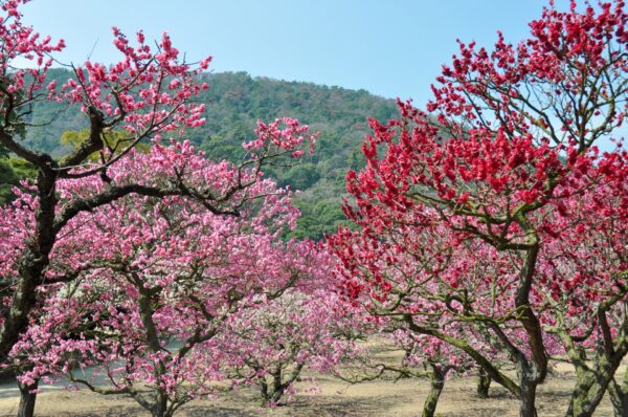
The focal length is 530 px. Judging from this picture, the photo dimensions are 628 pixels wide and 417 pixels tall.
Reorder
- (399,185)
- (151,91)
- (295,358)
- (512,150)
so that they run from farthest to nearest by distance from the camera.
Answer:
(295,358) → (151,91) → (399,185) → (512,150)

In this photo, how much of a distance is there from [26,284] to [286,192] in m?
5.85

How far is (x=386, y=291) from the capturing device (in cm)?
666

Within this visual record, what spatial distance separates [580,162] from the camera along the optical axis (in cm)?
471

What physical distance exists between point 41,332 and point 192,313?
315 cm

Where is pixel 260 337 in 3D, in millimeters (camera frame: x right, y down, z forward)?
(-1440, 3453, 14055)

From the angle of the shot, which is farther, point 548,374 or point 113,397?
point 548,374

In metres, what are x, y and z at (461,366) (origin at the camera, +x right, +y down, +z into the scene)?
(3.72, 3.98, 13.30)

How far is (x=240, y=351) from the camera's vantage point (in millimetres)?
12227

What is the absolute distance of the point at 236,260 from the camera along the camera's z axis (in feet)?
39.5

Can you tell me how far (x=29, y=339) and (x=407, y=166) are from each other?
924 cm

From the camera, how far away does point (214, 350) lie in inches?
431

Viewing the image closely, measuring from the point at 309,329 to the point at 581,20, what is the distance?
10531mm

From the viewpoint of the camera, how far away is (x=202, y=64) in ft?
22.1

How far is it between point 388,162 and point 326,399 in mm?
12660

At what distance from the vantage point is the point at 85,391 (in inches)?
679

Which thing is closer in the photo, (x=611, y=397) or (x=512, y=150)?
(x=512, y=150)

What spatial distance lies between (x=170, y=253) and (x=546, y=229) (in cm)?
637

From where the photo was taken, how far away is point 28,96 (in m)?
6.88

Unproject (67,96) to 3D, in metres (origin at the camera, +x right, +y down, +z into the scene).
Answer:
(-3.39, -1.53, 7.24)

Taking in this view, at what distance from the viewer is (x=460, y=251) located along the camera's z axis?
8.87m

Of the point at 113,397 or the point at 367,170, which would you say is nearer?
the point at 367,170

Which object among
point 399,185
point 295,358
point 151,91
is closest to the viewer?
point 399,185
